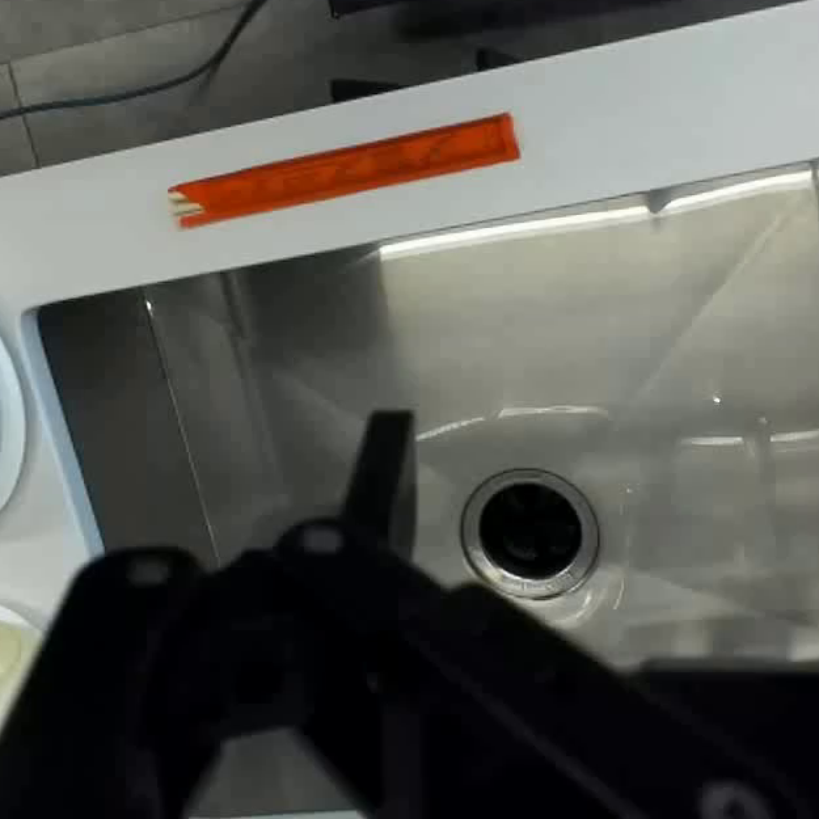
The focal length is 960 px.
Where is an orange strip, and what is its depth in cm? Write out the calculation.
Pixel: (467, 146)
Edge pixels: (173, 208), (514, 135)
Size in pixels = √((514 - 173)² + (208 - 135)²) = 349 px
True size ≈ 22.7 cm
Distance from the camera = focal length · true size / size in pixels = 960 · 22.7 / 349 = 62.4 cm
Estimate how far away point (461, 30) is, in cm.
141.9
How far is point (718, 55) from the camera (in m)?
0.539
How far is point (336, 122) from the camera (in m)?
0.589
